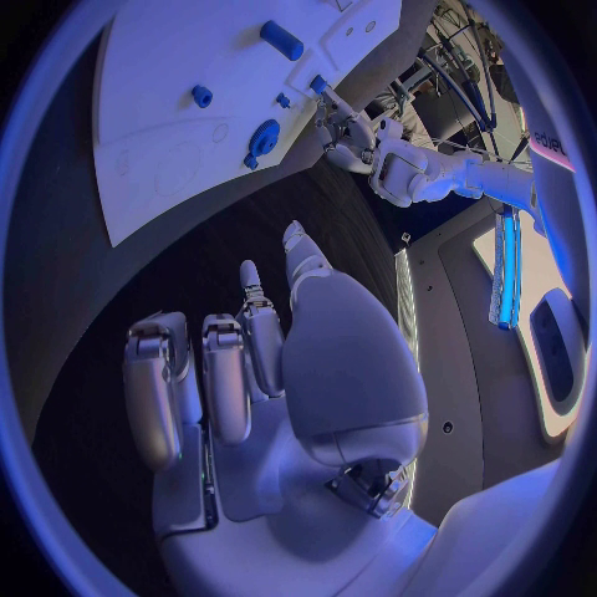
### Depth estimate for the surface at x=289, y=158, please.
42.8 cm

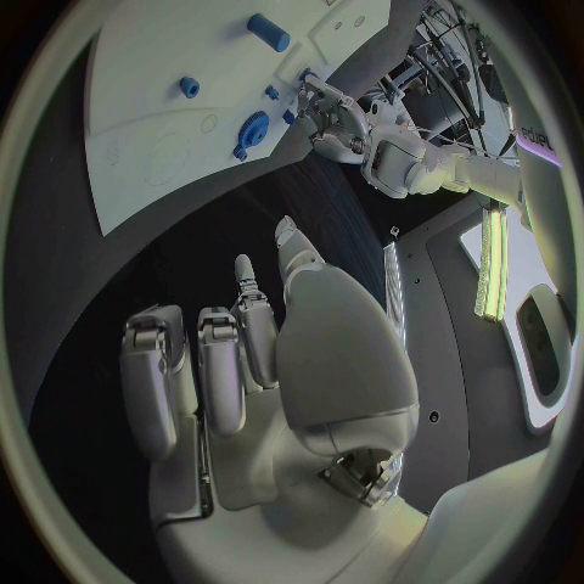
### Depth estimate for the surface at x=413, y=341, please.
140.0 cm

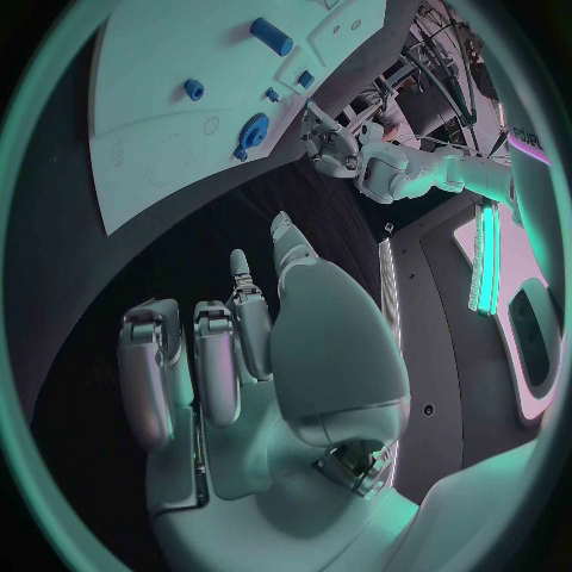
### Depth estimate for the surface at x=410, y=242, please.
212.5 cm

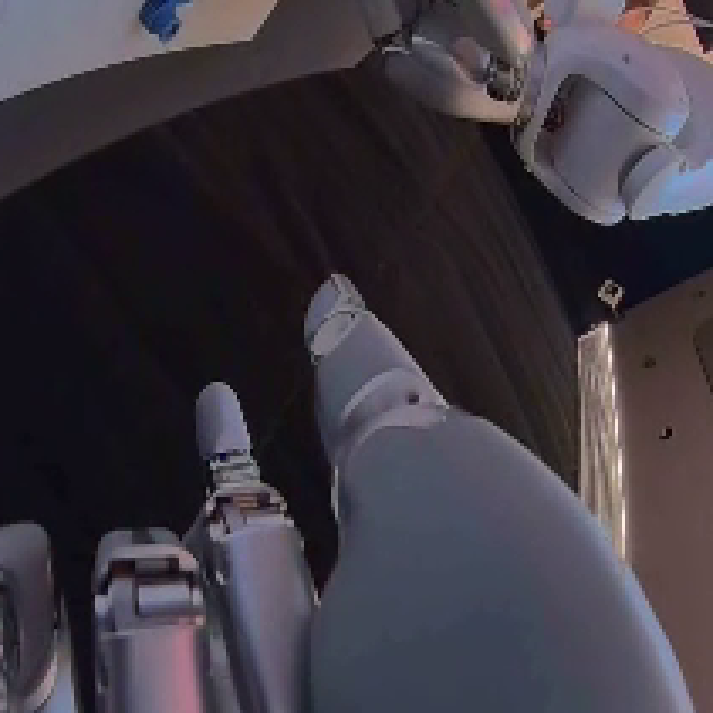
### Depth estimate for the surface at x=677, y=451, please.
182.5 cm

